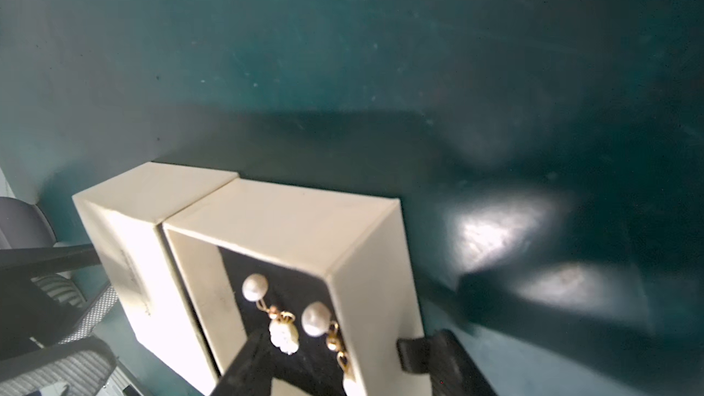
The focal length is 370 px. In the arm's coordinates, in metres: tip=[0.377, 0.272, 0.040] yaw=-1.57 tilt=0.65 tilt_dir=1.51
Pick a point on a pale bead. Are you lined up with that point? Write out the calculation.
Pale bead: at (255, 286)
Going straight down, the gripper lands at: (340, 357)
Error right in the image ≈ -0.041 m
Error up in the image ≈ -0.006 m (measured in the arm's xy plane; from this camera angle, the point appears above the landing spot)
Image right, in the arm's axes = (cos(yaw), sin(yaw)) = (cos(-1.57), sin(-1.57)) = (0.001, -1.000)
Image up, in the arm's axes = (-sin(yaw), cos(yaw)) = (1.000, 0.001)
Move = error right × image right + error up × image up = -0.041 × (0.001, -1.000) + (-0.006) × (1.000, 0.001) = (-0.006, 0.041) m
Target = tip + move = (0.377, 0.272) + (-0.006, 0.041) = (0.371, 0.313) m
Distance to move = √((-0.006)² + 0.041²) = 0.041 m
Lined up (within 0.02 m)? 0.041 ≥ 0.02, so no
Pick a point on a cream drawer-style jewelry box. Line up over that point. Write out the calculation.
Cream drawer-style jewelry box: at (164, 215)
Going straight down, the gripper lands at: (340, 357)
Error right in the image ≈ -0.073 m
Error up in the image ≈ 0.012 m
Image right, in the arm's axes = (cos(yaw), sin(yaw)) = (cos(-1.57), sin(-1.57)) = (0.001, -1.000)
Image up, in the arm's axes = (-sin(yaw), cos(yaw)) = (1.000, 0.001)
Move = error right × image right + error up × image up = -0.073 × (0.001, -1.000) + 0.012 × (1.000, 0.001) = (0.012, 0.073) m
Target = tip + move = (0.377, 0.272) + (0.012, 0.073) = (0.389, 0.345) m
Distance to move = √(0.012² + 0.073²) = 0.074 m
Lined up to begin with (within 0.02 m)? 0.074 ≥ 0.02, so no
